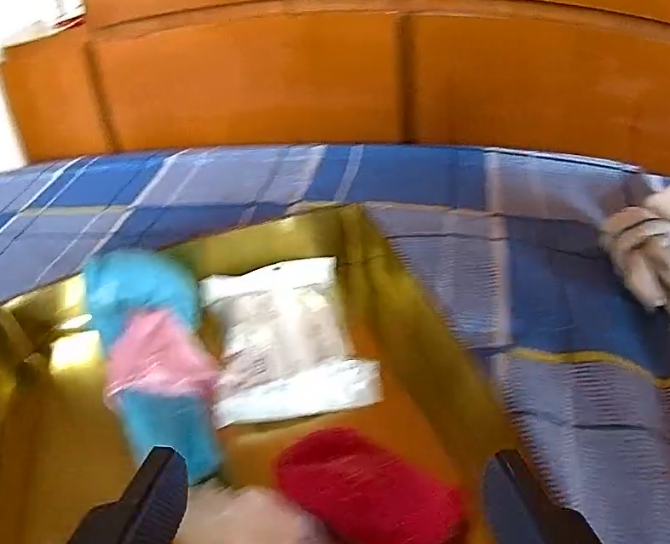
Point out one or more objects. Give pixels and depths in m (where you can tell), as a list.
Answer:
- red cloth (372, 504): 0.197 m
- clear packet (290, 345)
- gold tray (15, 488): 0.245 m
- blue-and-pink plush (154, 349): 0.251 m

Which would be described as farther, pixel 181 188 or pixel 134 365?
pixel 181 188

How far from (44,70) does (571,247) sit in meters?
0.675

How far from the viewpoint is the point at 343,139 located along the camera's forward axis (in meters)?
0.571

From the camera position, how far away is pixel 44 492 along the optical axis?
0.244m

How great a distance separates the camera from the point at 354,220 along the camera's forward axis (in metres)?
0.350

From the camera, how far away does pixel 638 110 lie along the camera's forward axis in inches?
18.19

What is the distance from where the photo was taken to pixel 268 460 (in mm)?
253

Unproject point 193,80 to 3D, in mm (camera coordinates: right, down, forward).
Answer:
(-162, -224, 563)

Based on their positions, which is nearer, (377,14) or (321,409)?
(321,409)

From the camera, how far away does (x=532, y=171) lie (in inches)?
18.27

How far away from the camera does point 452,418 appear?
25.4 centimetres

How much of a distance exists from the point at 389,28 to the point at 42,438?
18.35 inches

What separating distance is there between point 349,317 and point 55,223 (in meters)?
0.353

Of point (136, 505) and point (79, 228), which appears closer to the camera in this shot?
point (136, 505)

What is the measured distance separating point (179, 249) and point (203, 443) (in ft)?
0.478

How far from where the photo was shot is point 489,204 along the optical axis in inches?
16.76

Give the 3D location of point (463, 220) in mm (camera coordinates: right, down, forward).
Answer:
(101, -42, 404)
